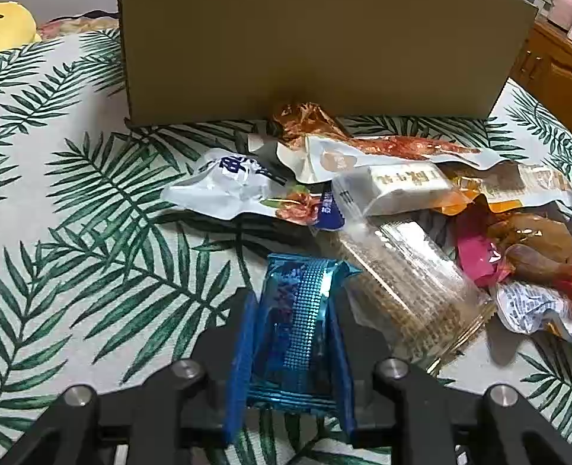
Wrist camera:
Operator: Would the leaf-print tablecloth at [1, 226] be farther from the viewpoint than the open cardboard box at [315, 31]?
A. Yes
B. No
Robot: B
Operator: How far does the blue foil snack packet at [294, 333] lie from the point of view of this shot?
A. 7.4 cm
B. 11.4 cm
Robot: B
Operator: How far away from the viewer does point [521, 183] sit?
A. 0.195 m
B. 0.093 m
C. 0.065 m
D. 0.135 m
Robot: A
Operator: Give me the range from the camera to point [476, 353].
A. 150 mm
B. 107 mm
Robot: A
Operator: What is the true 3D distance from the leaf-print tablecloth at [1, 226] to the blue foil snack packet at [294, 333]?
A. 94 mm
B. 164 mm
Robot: B
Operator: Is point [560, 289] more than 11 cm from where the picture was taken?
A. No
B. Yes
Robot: B
